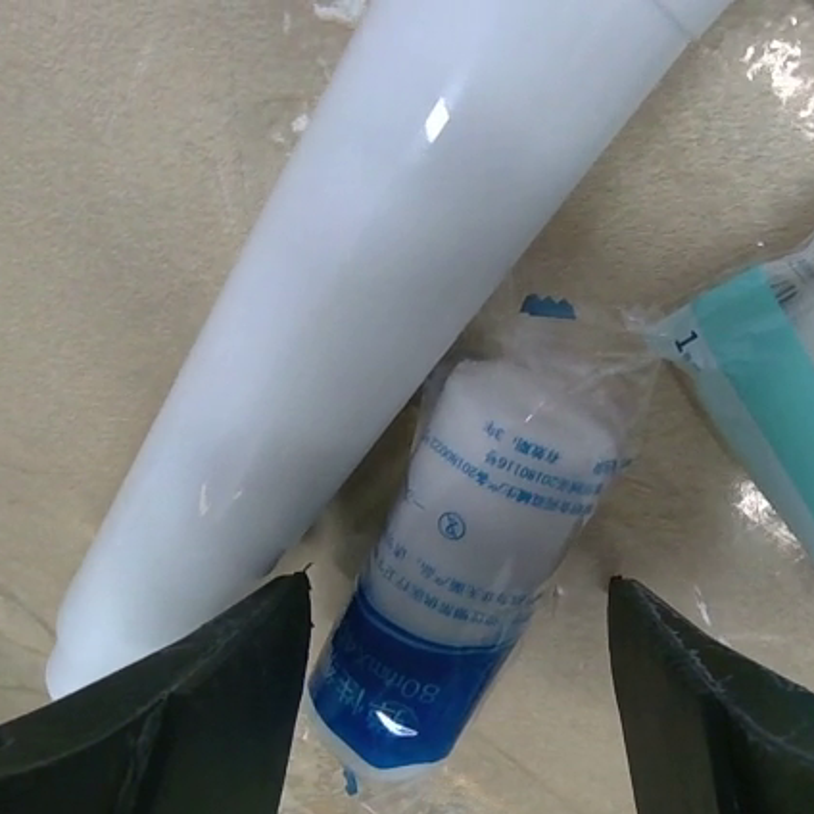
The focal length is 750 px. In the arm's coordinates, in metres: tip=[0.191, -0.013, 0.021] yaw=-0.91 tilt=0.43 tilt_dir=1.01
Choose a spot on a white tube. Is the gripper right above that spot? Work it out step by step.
White tube: pixel (467, 114)
Going straight down, the gripper lands at: (456, 590)
Gap right in the picture ≈ 0.008 m
Gap up in the picture ≈ 0.085 m
Picture right, in the arm's axes = (cos(yaw), sin(yaw)) = (cos(-0.91), sin(-0.91)) = (0.614, -0.790)
Picture up, in the arm's axes = (-sin(yaw), cos(yaw)) = (0.790, 0.614)
Move = gap right · picture right + gap up · picture up = 0.008 · (0.614, -0.790) + 0.085 · (0.790, 0.614) = (0.072, 0.046) m
Target = tip + move = (0.191, -0.013) + (0.072, 0.046) = (0.263, 0.033) m
Distance to move = √(0.072² + 0.046²) = 0.085 m
Lined up (within 0.02 m)? 0.085 ≥ 0.02, so no
